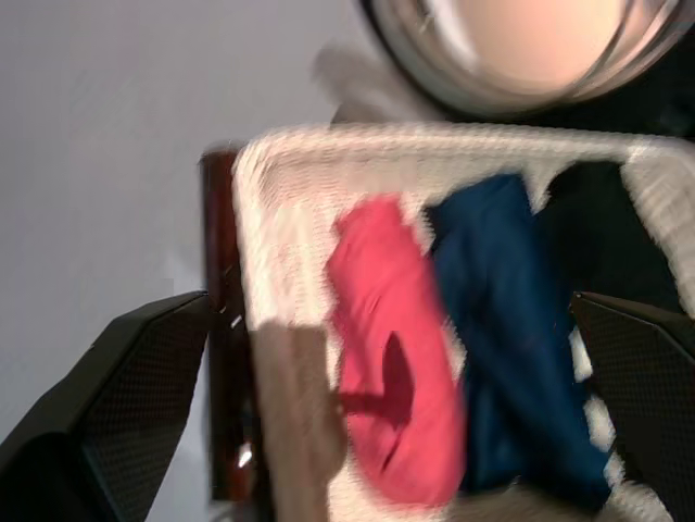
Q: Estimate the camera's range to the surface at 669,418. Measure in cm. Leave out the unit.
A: 7.7
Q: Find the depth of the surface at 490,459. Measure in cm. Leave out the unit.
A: 31.5
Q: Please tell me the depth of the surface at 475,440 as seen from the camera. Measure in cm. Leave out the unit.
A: 31.8
